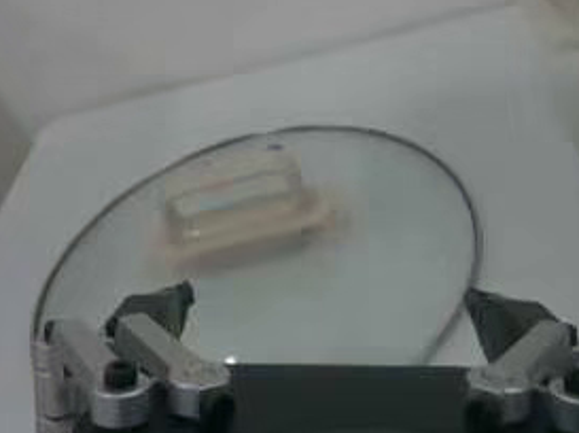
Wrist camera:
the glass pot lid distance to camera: 0.440 m
